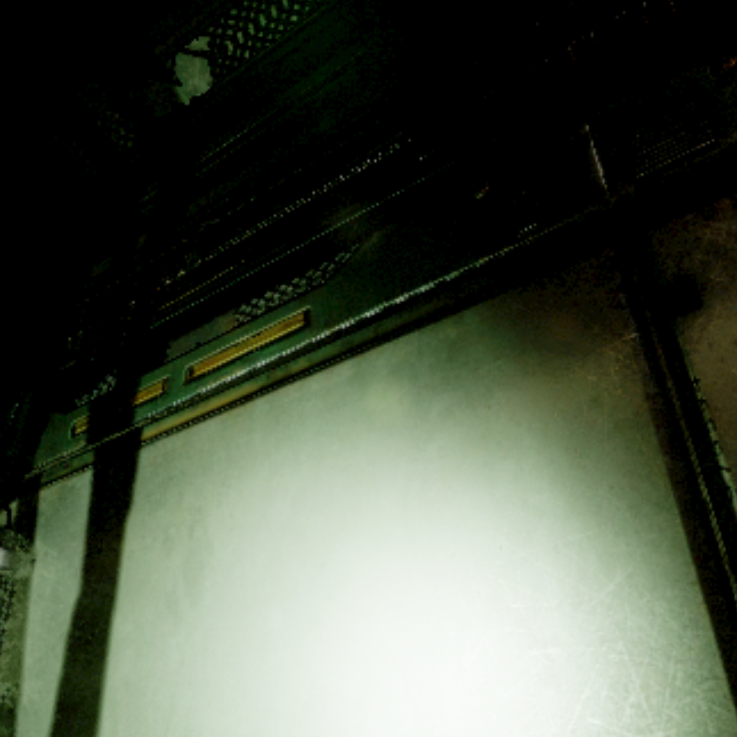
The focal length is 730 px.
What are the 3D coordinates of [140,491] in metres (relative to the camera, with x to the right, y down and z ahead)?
(-0.89, 0.47, 2.89)

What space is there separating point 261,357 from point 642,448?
55.7 inches

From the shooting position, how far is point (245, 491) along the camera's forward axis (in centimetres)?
253

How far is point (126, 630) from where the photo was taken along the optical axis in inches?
104

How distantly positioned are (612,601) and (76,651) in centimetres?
203

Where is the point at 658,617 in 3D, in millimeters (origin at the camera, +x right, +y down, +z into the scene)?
(620, 529, 1598)

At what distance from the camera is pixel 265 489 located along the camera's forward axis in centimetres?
247

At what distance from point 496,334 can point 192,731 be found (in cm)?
151

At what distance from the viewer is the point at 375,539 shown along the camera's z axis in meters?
2.12

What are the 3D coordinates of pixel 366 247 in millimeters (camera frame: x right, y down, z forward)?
(-10, -430, 2543)

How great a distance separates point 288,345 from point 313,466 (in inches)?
18.5

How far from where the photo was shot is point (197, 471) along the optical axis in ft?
8.94

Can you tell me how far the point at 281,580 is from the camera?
7.49 feet

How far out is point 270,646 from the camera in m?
2.21

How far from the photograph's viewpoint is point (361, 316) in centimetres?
243

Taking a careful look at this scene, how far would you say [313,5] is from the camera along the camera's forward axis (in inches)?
126
